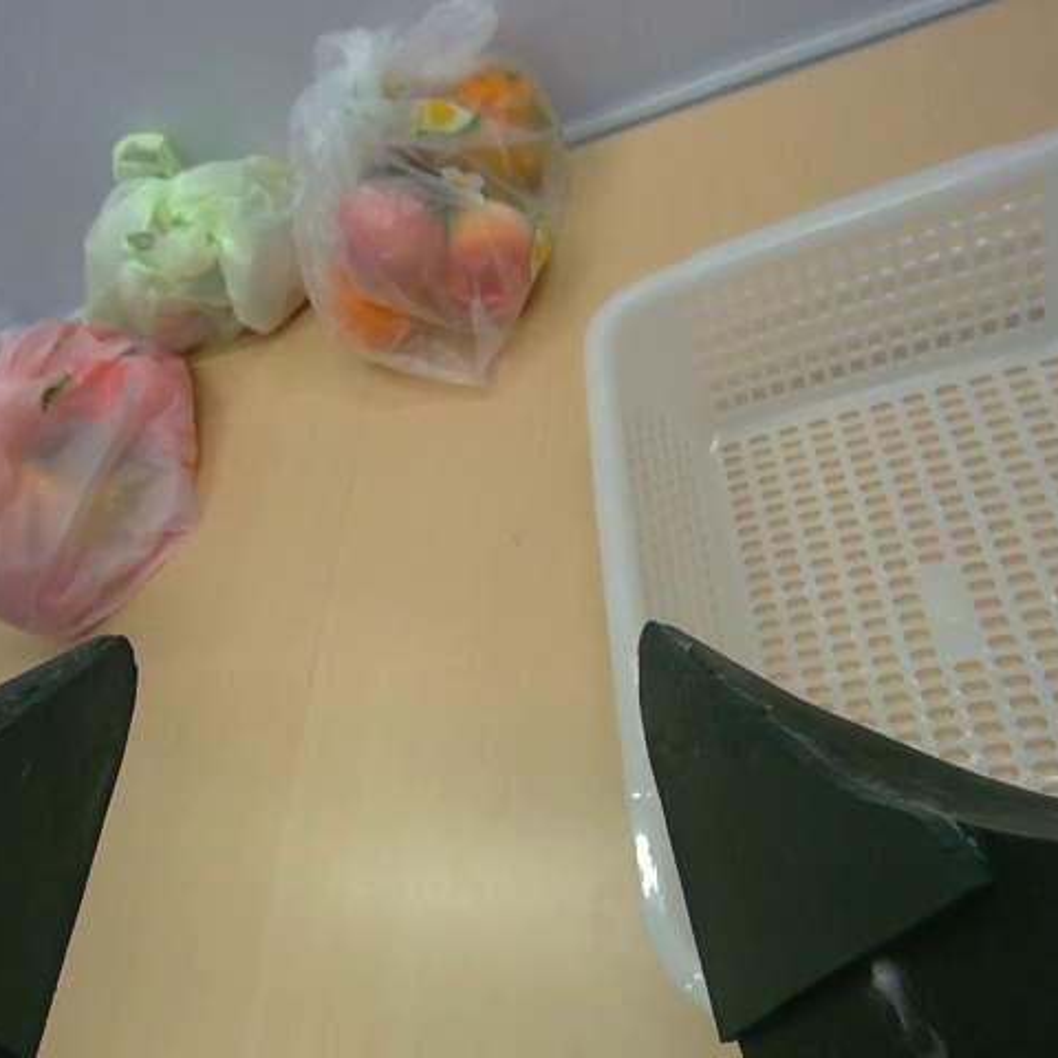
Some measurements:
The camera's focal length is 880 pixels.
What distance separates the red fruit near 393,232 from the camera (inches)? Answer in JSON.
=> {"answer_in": 21.9}
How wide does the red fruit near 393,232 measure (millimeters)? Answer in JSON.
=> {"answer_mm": 67}
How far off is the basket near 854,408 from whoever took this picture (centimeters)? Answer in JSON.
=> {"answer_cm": 46.3}
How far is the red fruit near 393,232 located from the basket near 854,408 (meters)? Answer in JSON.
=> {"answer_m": 0.294}
